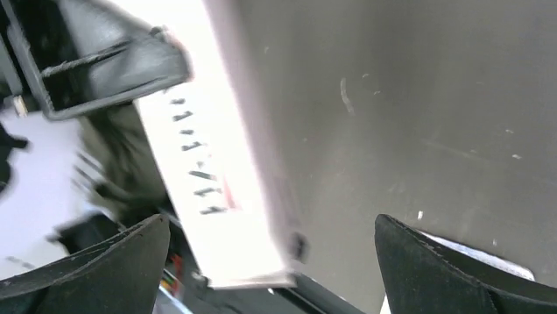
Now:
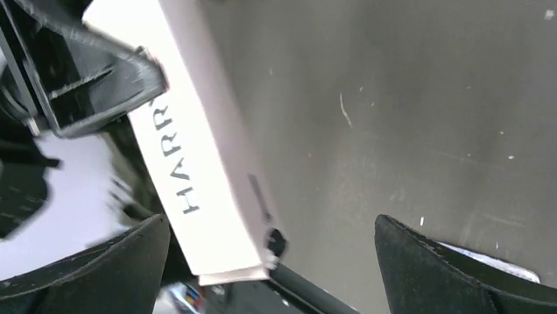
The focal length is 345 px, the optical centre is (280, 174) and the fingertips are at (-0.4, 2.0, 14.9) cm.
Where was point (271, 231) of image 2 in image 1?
[293, 235]
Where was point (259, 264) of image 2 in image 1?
[281, 269]
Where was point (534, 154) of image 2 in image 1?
[538, 154]
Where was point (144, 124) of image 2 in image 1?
[155, 113]
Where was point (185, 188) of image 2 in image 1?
[204, 187]
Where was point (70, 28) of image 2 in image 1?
out of view
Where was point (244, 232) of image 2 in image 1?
[268, 238]
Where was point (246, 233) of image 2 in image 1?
[270, 239]
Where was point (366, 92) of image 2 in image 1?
[370, 79]
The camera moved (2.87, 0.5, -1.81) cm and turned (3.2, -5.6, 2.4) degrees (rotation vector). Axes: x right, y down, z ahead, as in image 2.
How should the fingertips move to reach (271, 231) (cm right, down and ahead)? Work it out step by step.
Match in image 1: (293, 235)
Lens distortion: small
Without the rotation = (293, 235) rotated by (-3.2, 5.6, -2.4) degrees = (330, 254)
Shift in x = 330 - 271 = 59 px
Pixels from centre = 330 - 280 = 50 px
Depth = (focal length · move right - pixels from centre · move ahead) / shift = (345 · 2.87 - 50 · (-1.81)) / 59 = (990.15 - (-90.5)) / 59 = 1080.65 / 59 = 18.3 cm
Right of the camera = (x - centre x) · depth / focal length = (271 - 280) · 18.3 / 345 = -0.5 cm
Down from the camera = (y - centre y) · depth / focal length = (231 - 174) · 18.3 / 345 = 3.0 cm
Offset = (right, down, depth) - fingertips = (-0.5, 3.0, 18.3) - (-0.4, 2.0, 14.9) = (-0.1, 1.0, 3.4) cm
Would closing now pinch that exact spot? no
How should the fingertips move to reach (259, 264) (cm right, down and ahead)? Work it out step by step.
Match in image 1: (281, 269)
Lens distortion: small
Without the rotation = (281, 269) rotated by (-3.2, 5.6, -2.4) degrees = (320, 290)
Shift in x = 320 - 259 = 61 px
Pixels from centre = 320 - 280 = 40 px
Depth = (focal length · move right - pixels from centre · move ahead) / shift = (345 · 2.87 - 40 · (-1.81)) / 61 = (990.15 - (-72.4)) / 61 = 1062.55 / 61 = 17.4 cm
Right of the camera = (x - centre x) · depth / focal length = (259 - 280) · 17.4 / 345 = -1.1 cm
Down from the camera = (y - centre y) · depth / focal length = (264 - 174) · 17.4 / 345 = 4.5 cm
Offset = (right, down, depth) - fingertips = (-1.1, 4.5, 17.4) - (-0.4, 2.0, 14.9) = (-0.7, 2.5, 2.5) cm
Would closing now pinch that exact spot? no
